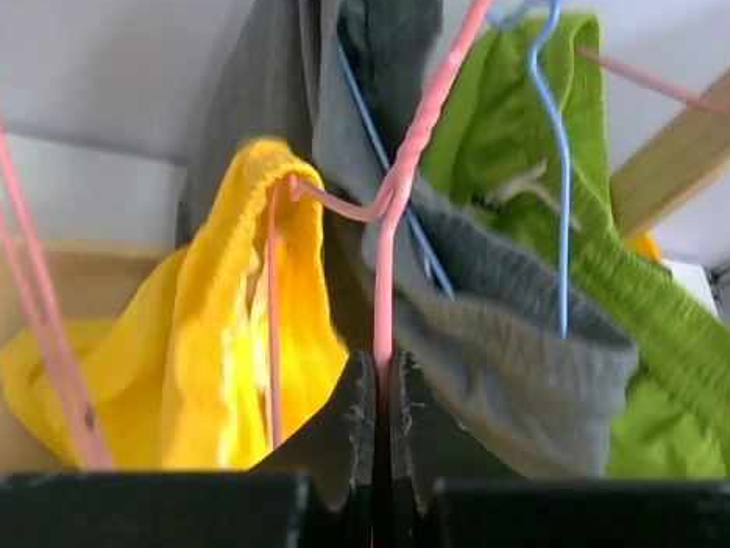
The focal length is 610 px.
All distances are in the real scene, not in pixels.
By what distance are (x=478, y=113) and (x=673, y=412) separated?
27.6cm

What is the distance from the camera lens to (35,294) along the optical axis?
60.3 centimetres

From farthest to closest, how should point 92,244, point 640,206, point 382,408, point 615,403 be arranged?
1. point 92,244
2. point 640,206
3. point 615,403
4. point 382,408

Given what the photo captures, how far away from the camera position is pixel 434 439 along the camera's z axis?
0.087 m

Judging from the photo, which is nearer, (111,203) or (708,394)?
(708,394)

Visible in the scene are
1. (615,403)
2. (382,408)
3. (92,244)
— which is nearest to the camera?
(382,408)

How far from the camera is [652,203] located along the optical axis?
38.5 cm

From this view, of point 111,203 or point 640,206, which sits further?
point 111,203

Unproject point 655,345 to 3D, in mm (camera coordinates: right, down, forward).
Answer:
(170, 41, 340)

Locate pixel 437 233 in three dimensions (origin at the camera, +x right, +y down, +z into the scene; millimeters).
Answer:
(43, -24, 352)

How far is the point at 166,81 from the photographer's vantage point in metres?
0.621

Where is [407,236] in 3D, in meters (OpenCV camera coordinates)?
(0.025, -0.022, 0.352)

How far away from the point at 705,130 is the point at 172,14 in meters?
0.452

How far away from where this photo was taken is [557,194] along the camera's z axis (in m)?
0.391

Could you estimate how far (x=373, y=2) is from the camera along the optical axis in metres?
0.370

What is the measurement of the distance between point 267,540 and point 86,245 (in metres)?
0.614

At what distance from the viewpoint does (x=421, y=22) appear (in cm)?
35.8

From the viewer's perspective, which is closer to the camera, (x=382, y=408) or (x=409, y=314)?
(x=382, y=408)

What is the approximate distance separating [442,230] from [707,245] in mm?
811

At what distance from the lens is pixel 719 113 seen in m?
0.340

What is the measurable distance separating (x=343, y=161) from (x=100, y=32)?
13.76 inches

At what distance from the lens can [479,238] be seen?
34.1 cm

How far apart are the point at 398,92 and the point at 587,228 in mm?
145
